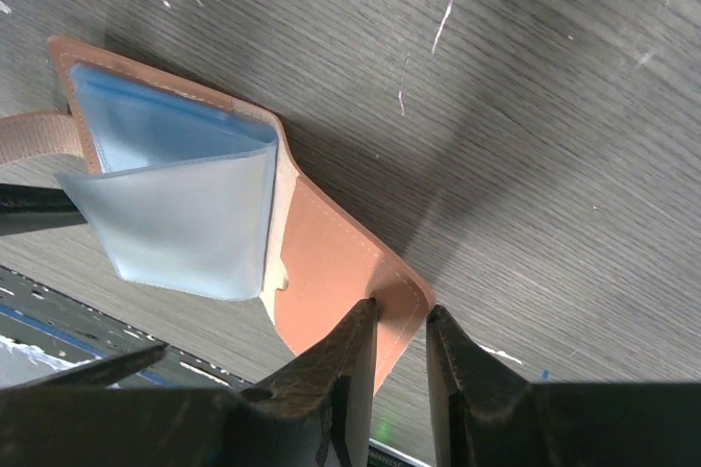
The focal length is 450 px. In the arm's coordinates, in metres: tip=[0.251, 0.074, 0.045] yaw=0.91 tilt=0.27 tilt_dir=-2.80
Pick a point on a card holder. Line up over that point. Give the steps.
Card holder: pixel (339, 261)
Where the gripper would land: (400, 310)
Error right in the image ≈ -0.023 m
Error up in the image ≈ 0.011 m
Image right, in the arm's axes = (cos(yaw), sin(yaw)) = (cos(0.91), sin(0.91)) = (0.614, 0.790)
Image up, in the arm's axes = (-sin(yaw), cos(yaw)) = (-0.790, 0.614)
Move = error right * image right + error up * image up = -0.023 * (0.614, 0.790) + 0.011 * (-0.790, 0.614) = (-0.023, -0.011) m
Goal = tip + move = (0.251, 0.074) + (-0.023, -0.011) = (0.228, 0.063) m
Length of the move = sqrt((-0.023)^2 + (-0.011)^2) = 0.025 m
Already lined up (within 0.02 m)? 0.025 >= 0.02, so no
